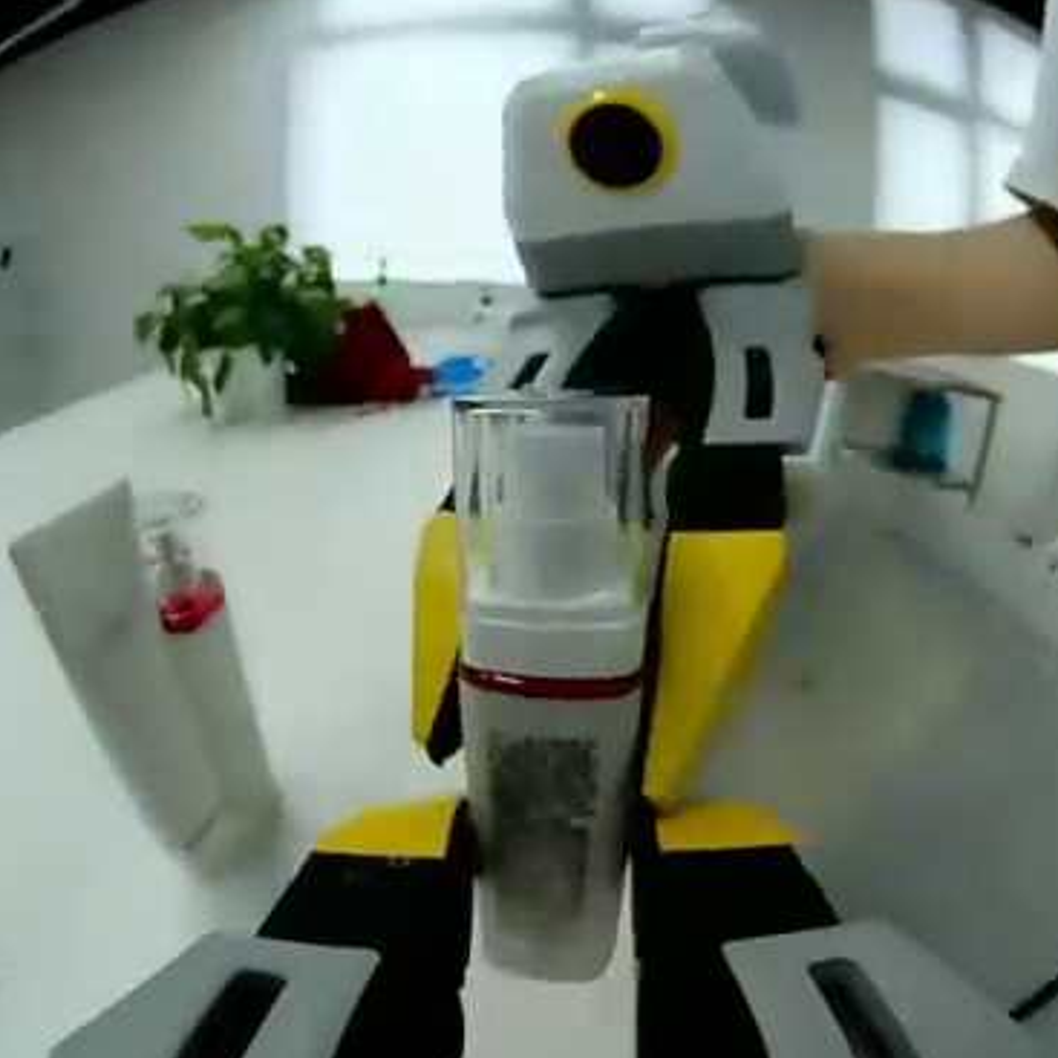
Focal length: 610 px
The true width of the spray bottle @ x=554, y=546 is 2.8 cm.
